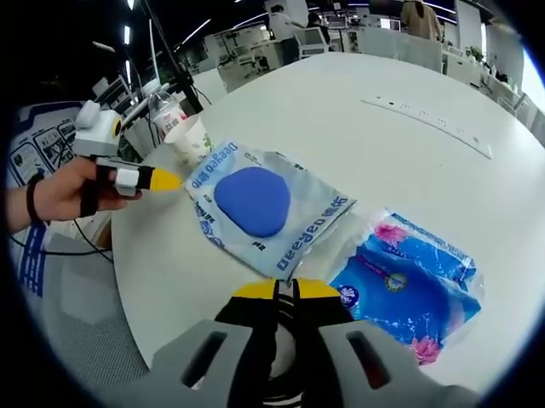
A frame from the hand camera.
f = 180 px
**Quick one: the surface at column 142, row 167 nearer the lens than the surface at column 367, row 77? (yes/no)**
yes

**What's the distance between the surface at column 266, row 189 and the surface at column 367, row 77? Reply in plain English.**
Approximately 46.6 cm.

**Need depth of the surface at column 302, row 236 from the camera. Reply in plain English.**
The camera is 15.3 cm from the surface at column 302, row 236.

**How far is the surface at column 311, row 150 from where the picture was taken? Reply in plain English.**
24.3 cm or so.

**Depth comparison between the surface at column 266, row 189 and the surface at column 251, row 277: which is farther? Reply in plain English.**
Farther: the surface at column 266, row 189

